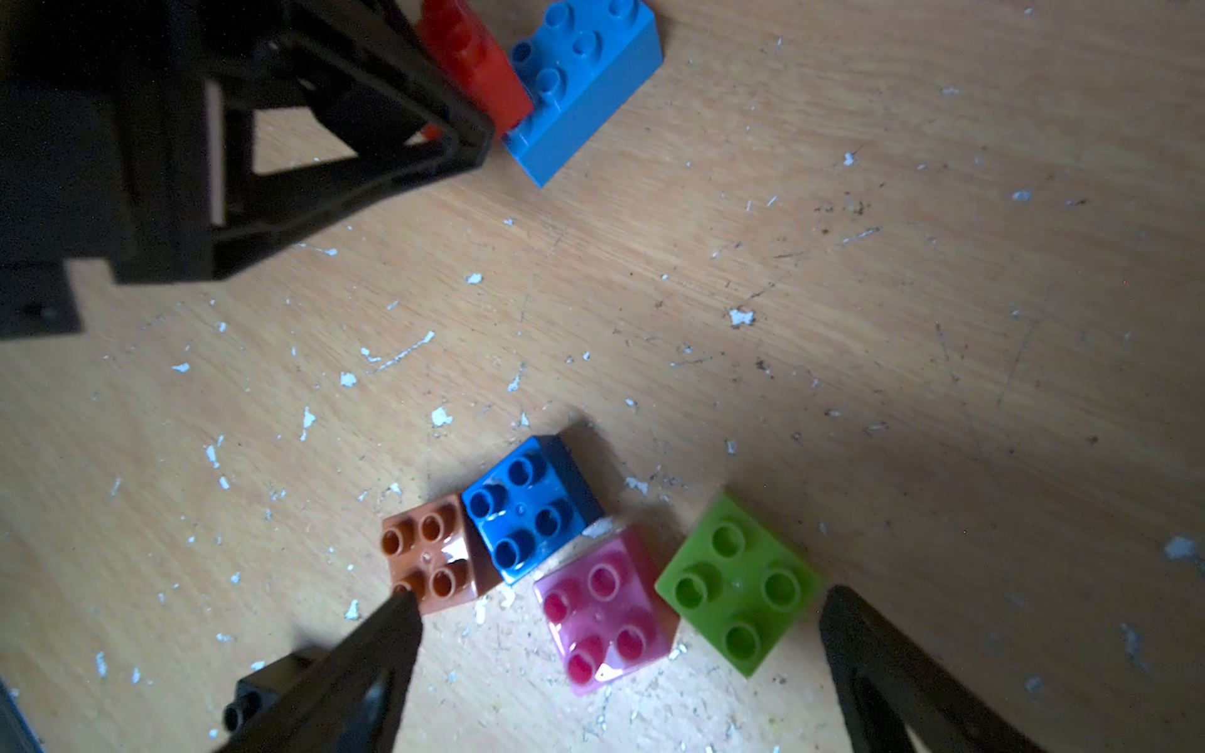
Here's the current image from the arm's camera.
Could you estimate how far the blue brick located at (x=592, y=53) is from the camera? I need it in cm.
About 14 cm.
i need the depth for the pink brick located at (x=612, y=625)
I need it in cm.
About 12 cm.
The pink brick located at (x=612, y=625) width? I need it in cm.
Probably around 3 cm.
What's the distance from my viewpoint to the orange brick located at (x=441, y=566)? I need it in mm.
The camera is 131 mm from the orange brick located at (x=441, y=566).
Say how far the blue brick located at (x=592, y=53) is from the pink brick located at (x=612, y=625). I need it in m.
Roughly 0.17 m.
